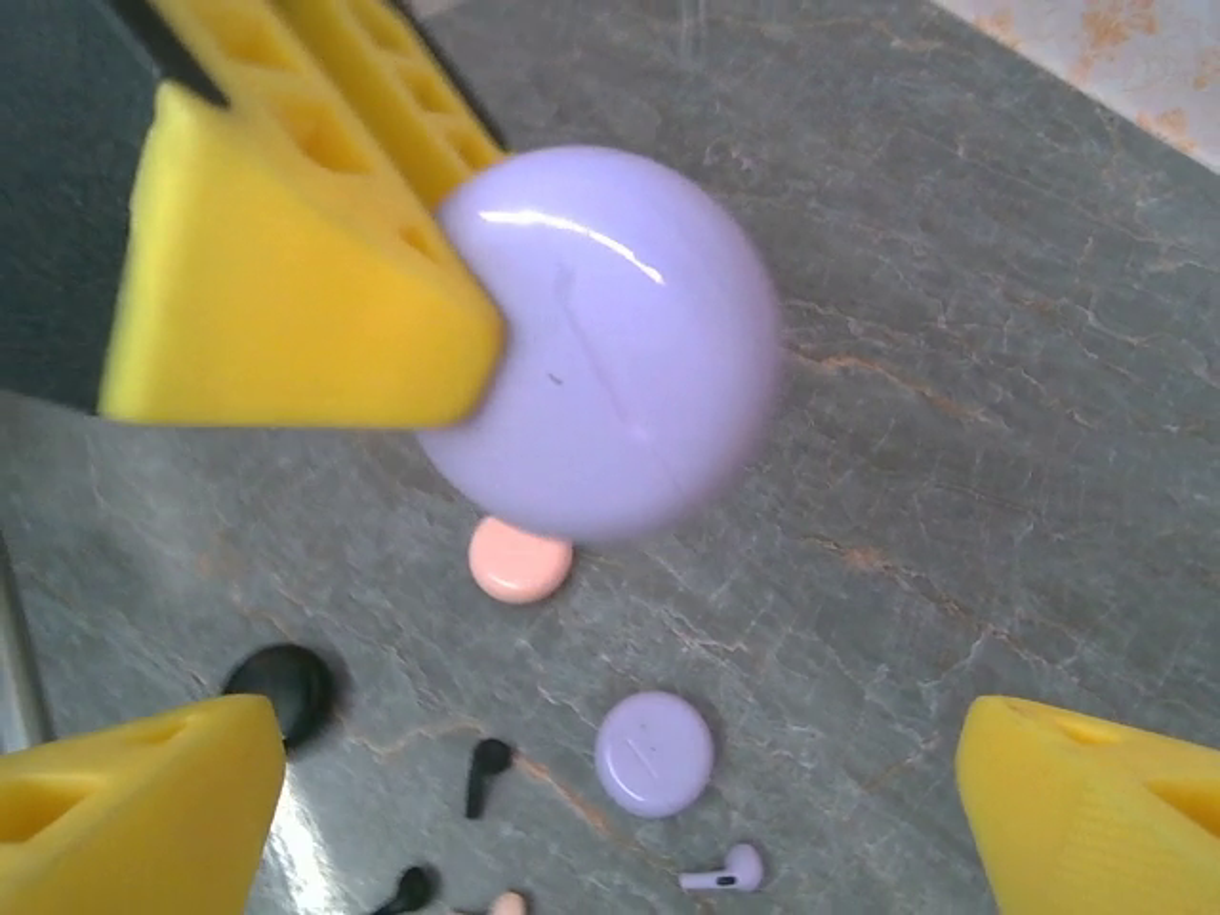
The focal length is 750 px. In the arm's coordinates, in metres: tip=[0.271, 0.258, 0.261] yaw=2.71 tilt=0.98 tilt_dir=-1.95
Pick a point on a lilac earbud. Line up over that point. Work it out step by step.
Lilac earbud: at (725, 874)
Spot straight below the gripper: (666, 831)
Gap right in the picture ≈ 0.023 m
Gap up in the picture ≈ -0.016 m
Picture right, in the arm's axes = (cos(yaw), sin(yaw)) = (cos(2.71), sin(2.71)) = (-0.908, 0.418)
Picture up, in the arm's axes = (-sin(yaw), cos(yaw)) = (-0.418, -0.908)
Move = gap right × picture right + gap up × picture up = 0.023 × (-0.908, 0.418) + (-0.016) × (-0.418, -0.908) = (-0.014, 0.024) m
Target = tip + move = (0.271, 0.258) + (-0.014, 0.024) = (0.257, 0.282) m
Distance to move = √((-0.014)² + 0.024²) = 0.028 m
Lined up already (within 0.02 m)? 0.028 ≥ 0.02, so no
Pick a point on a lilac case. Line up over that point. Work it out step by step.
Lilac case: at (654, 752)
Spot straight below the gripper: (666, 831)
Gap right in the picture ≈ -0.004 m
Gap up in the picture ≈ 0.028 m
Picture right, in the arm's axes = (cos(yaw), sin(yaw)) = (cos(2.71), sin(2.71)) = (-0.908, 0.418)
Picture up, in the arm's axes = (-sin(yaw), cos(yaw)) = (-0.418, -0.908)
Move = gap right × picture right + gap up × picture up = -0.004 × (-0.908, 0.418) + 0.028 × (-0.418, -0.908) = (-0.008, -0.027) m
Target = tip + move = (0.271, 0.258) + (-0.008, -0.027) = (0.263, 0.231) m
Distance to move = √((-0.008)² + (-0.027)²) = 0.028 m
Lined up already (within 0.02 m)? 0.028 ≥ 0.02, so no
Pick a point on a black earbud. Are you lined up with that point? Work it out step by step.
Black earbud: at (485, 774)
Spot straight below the gripper: (666, 831)
Gap right in the picture ≈ -0.077 m
Gap up in the picture ≈ 0.022 m
Picture right, in the arm's axes = (cos(yaw), sin(yaw)) = (cos(2.71), sin(2.71)) = (-0.908, 0.418)
Picture up, in the arm's axes = (-sin(yaw), cos(yaw)) = (-0.418, -0.908)
Move = gap right × picture right + gap up × picture up = -0.077 × (-0.908, 0.418) + 0.022 × (-0.418, -0.908) = (0.061, -0.052) m
Target = tip + move = (0.271, 0.258) + (0.061, -0.052) = (0.332, 0.206) m
Distance to move = √(0.061² + (-0.052)²) = 0.080 m
Lined up (within 0.02 m)? 0.080 ≥ 0.02, so no
